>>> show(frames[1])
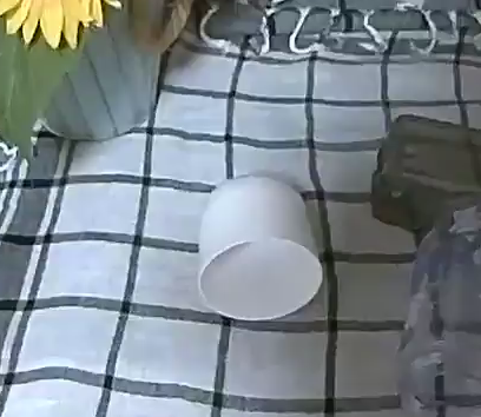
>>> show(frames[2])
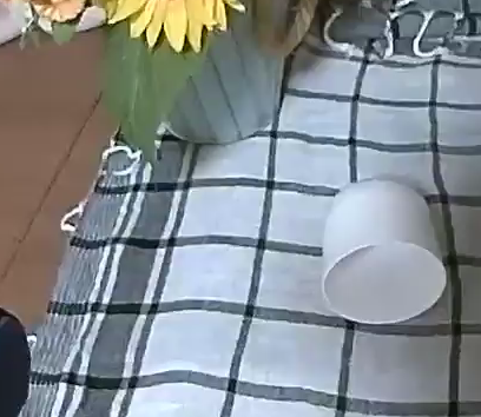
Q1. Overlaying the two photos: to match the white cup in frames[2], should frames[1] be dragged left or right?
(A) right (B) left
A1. A

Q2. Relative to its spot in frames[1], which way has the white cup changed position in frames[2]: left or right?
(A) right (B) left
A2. A

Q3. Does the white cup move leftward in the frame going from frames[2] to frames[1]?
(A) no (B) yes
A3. B

